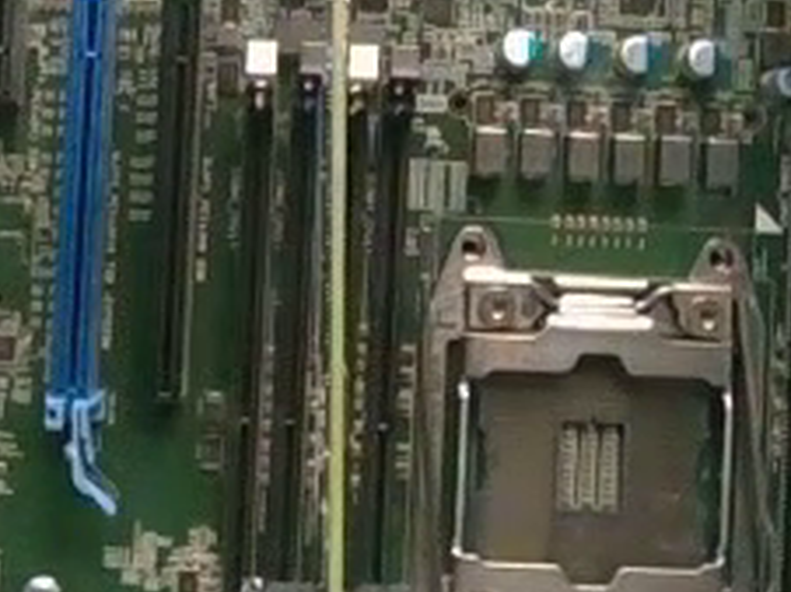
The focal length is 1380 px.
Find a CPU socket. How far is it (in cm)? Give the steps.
Position in the image: (586, 404)
Edge pixels: (426, 453), (740, 470)
Size in pixels = √((740 - 426)² + (470 - 453)²) = 314 px
Actual size ≈ 6.9 cm
Depth = focal length × actual size / size in pixels = 1380 × 6.9 / 314 = 30.3 cm
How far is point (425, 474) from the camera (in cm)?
30.5
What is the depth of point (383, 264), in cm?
30.8
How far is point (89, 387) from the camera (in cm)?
30.3
